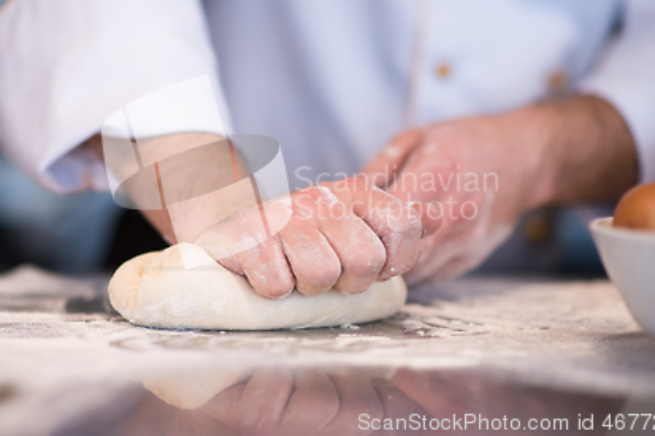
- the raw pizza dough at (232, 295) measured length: 24.0 cm.
